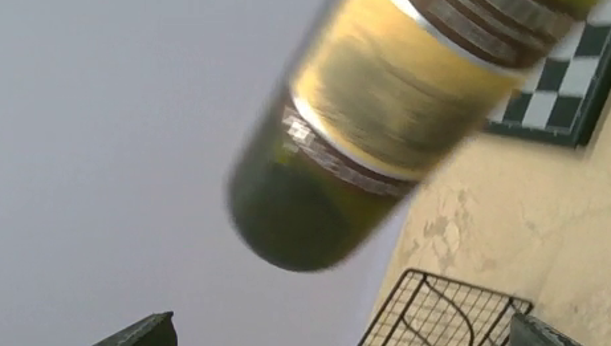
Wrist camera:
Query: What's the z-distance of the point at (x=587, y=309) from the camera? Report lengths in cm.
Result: 44.7 centimeters.
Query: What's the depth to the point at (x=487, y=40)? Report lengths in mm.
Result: 168 millimeters.
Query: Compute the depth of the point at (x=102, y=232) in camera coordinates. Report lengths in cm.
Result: 69.1 centimeters.
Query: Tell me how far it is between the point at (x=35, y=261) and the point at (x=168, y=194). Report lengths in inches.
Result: 6.5 inches.
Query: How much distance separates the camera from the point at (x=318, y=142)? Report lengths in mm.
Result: 214 millimeters.
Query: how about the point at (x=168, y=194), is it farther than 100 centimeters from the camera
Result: No.
